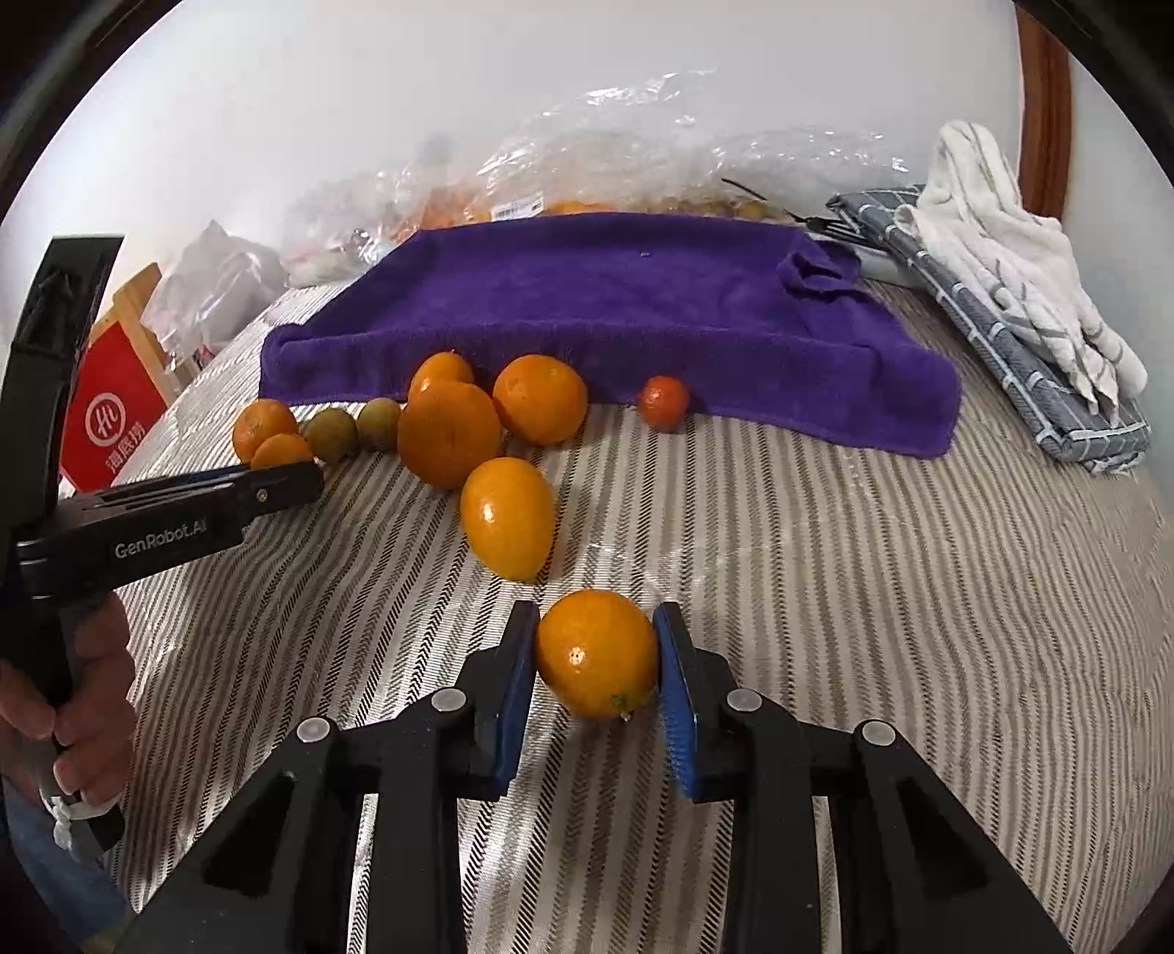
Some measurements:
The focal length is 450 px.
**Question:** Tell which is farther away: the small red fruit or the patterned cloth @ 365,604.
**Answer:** the small red fruit

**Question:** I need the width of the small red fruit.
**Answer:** 2.0 centimeters

